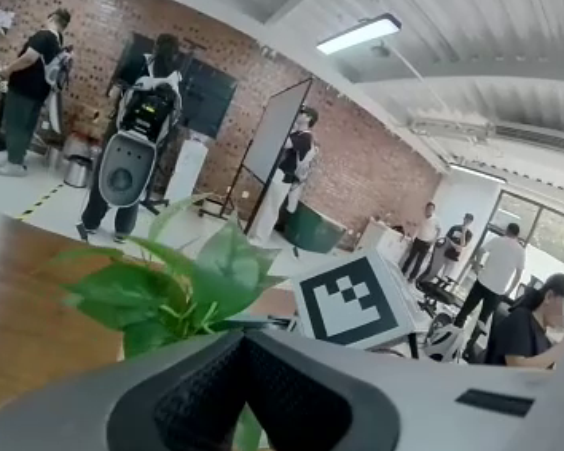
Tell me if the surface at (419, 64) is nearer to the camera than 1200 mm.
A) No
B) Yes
A
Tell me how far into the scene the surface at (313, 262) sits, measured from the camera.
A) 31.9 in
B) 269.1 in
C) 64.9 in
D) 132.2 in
D
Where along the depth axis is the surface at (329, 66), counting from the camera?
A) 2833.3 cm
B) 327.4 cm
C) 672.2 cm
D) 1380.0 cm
B
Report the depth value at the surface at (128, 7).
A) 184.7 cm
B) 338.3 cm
A
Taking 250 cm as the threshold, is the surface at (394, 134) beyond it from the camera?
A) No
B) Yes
B
